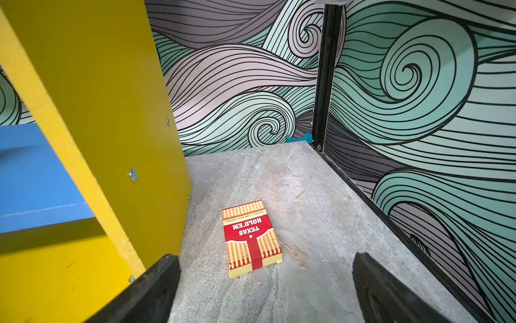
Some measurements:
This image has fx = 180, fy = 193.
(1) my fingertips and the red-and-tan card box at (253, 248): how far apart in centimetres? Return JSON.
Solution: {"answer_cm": 13.8}
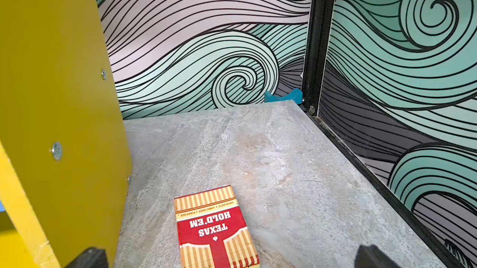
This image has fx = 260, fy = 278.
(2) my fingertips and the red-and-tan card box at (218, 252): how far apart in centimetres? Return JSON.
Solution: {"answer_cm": 14.6}
